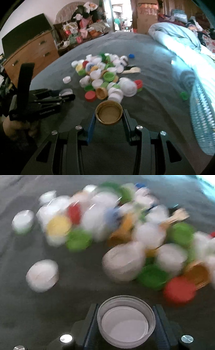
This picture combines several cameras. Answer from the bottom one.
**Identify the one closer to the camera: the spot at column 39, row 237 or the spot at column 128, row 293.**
The spot at column 128, row 293.

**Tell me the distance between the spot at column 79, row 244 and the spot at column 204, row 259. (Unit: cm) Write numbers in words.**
Fifteen centimetres.

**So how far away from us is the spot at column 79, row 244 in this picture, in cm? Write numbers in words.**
Nineteen centimetres.

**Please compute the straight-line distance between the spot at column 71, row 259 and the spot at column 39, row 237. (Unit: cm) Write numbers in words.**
Seven centimetres.

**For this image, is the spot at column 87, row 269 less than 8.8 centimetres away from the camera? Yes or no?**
No.

